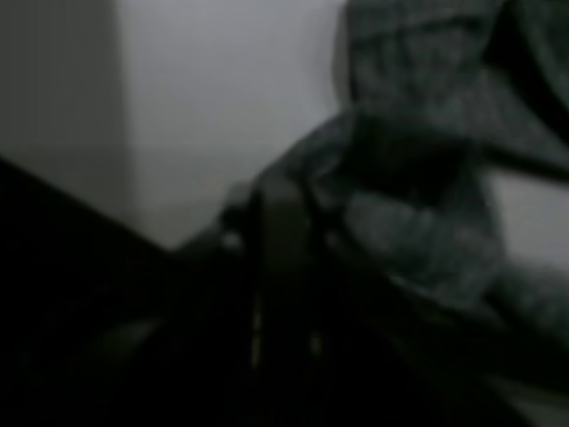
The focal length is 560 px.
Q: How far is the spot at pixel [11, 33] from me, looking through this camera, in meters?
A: 0.20 meters
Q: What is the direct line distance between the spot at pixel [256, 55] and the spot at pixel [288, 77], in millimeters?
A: 14 millimeters
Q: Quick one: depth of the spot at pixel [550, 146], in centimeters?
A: 18 centimeters
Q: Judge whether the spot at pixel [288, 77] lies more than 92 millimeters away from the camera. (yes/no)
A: Yes
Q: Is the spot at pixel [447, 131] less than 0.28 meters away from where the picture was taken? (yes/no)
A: Yes
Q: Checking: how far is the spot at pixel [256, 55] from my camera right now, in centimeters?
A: 20 centimeters
